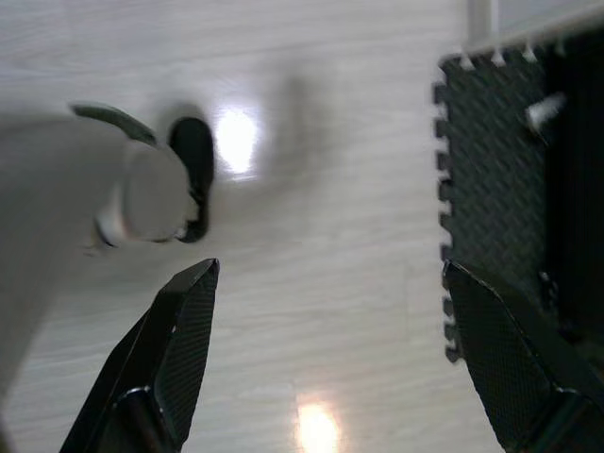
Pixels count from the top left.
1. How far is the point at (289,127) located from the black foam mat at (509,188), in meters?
0.383 m
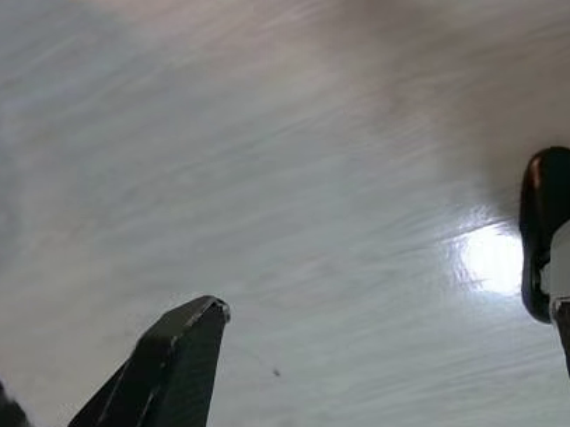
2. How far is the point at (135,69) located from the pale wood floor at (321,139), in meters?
0.226 m
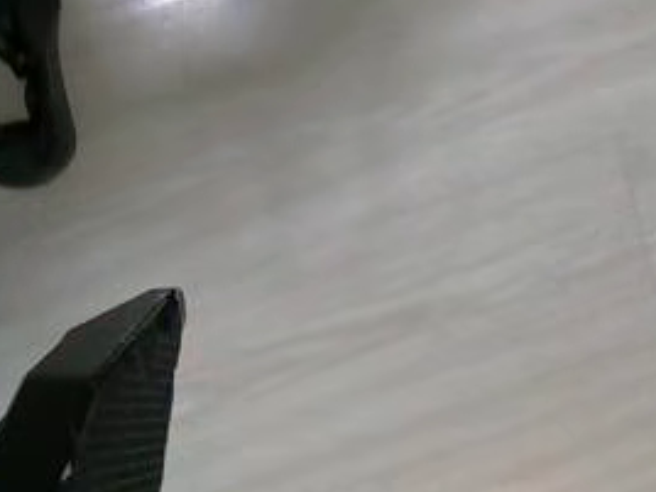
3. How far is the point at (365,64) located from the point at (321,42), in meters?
0.031 m
